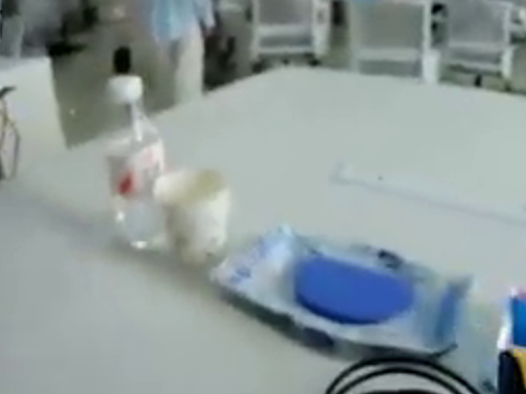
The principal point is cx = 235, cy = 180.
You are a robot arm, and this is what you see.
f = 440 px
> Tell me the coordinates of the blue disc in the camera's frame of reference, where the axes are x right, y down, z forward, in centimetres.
(8.6, 10.4, 34.5)
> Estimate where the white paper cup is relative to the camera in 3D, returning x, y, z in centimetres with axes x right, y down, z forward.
(-4.3, 2.7, 40.2)
